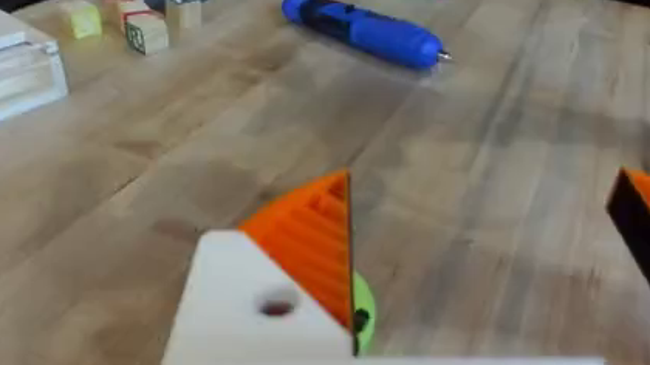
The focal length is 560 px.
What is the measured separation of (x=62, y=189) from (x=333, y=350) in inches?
13.47

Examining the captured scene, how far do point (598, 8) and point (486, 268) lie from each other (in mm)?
621

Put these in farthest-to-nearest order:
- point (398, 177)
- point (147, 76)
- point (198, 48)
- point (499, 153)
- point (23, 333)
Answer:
point (198, 48), point (147, 76), point (499, 153), point (398, 177), point (23, 333)

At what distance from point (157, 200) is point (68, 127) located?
12.5 cm

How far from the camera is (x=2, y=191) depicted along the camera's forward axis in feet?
1.367

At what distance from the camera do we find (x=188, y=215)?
410 mm

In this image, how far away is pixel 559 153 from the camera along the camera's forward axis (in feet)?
1.673

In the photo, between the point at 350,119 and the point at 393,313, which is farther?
the point at 350,119

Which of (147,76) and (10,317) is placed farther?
(147,76)

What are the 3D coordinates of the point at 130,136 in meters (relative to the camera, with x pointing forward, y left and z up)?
(0.479, 0.162, 0.038)

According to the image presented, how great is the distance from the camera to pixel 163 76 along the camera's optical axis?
1.845 feet

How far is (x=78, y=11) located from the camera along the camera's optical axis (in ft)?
1.969

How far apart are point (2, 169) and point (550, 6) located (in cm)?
73.4

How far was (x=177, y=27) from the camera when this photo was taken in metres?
0.648

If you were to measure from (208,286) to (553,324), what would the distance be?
267 mm

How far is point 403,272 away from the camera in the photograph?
381 millimetres

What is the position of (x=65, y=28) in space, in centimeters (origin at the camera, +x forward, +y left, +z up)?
(62.7, 28.4, 16.9)

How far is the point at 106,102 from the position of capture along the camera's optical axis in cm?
51.7

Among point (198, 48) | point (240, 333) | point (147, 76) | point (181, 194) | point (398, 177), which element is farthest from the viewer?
point (198, 48)

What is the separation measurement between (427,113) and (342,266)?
39.0cm

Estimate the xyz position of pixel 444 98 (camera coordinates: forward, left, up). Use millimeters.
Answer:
(574, -124, 87)

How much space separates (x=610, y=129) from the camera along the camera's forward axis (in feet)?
1.814

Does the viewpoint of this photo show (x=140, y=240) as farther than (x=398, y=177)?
No
